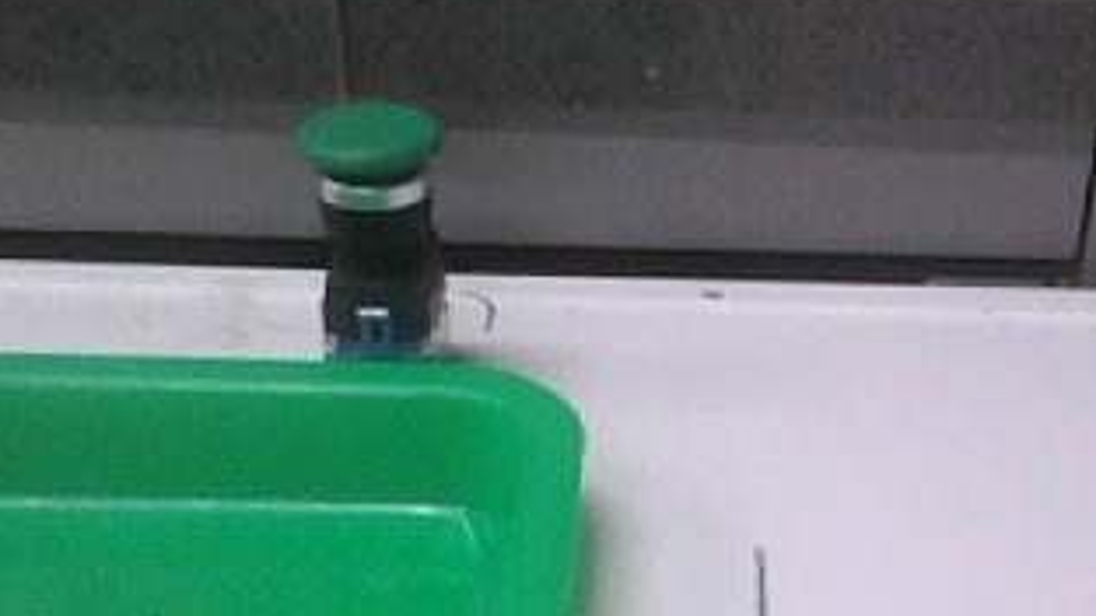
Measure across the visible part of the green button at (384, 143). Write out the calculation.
Real size: about 3.6 cm
Opposite edges: (295, 143), (439, 143)
Apparent size = 439 - 295 = 144 px
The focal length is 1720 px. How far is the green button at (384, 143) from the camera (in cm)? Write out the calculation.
Depth = focal length * real size / apparent size = 1720 * 3.6 / 144 = 43.0 cm
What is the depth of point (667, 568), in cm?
41.3
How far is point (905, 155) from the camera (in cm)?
53.1
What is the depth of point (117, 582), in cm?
39.8
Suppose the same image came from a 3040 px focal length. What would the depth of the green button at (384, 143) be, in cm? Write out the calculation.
Depth = focal length * real size / apparent size = 3040 * 3.6 / 144 = 76.0 cm
